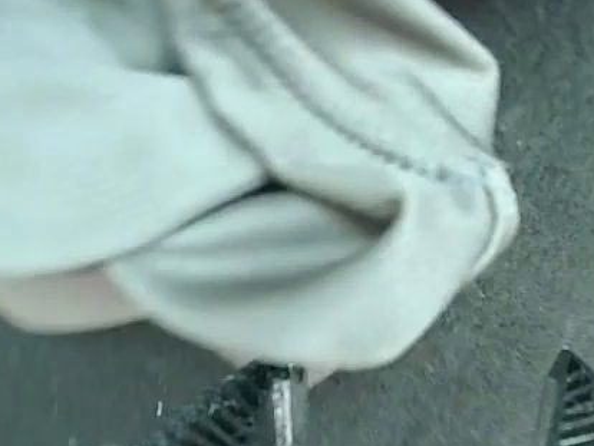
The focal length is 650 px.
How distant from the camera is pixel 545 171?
5.13 inches

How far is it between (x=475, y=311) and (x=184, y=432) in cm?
7.4

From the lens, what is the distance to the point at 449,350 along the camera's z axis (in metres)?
0.151

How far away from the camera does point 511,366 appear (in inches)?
5.92

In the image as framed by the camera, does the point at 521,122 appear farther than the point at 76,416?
No

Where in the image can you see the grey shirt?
(306, 184)

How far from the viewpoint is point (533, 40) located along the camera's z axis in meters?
0.121

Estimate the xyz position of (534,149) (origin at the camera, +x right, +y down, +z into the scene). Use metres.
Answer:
(0.048, -0.015, 0.129)

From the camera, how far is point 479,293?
14.3 cm

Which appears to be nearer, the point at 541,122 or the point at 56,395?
the point at 541,122

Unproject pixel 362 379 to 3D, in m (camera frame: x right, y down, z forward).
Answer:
(0.016, 0.039, 0.157)

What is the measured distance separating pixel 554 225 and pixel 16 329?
5.03 inches

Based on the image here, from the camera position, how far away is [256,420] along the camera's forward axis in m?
0.107

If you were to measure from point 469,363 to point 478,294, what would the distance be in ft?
0.064

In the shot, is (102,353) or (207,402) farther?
(102,353)

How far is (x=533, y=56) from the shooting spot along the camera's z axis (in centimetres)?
12.2

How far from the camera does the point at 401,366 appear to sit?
0.505 ft
